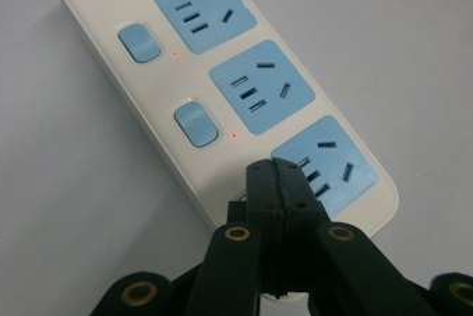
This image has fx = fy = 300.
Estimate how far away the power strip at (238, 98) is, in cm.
13.0
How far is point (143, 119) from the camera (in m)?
0.12
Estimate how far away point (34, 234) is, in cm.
12.4
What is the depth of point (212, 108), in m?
0.12
